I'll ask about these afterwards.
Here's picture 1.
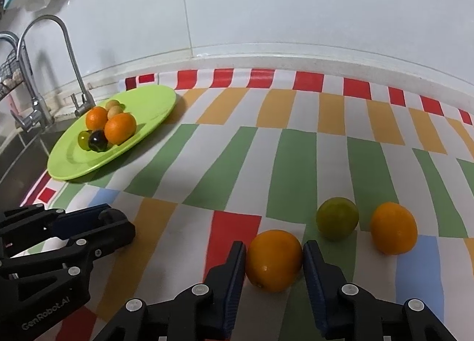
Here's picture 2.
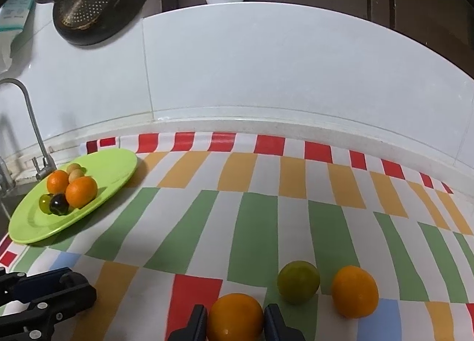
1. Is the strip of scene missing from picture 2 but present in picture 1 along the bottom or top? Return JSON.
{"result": "bottom"}
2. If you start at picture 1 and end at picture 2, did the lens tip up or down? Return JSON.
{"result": "up"}
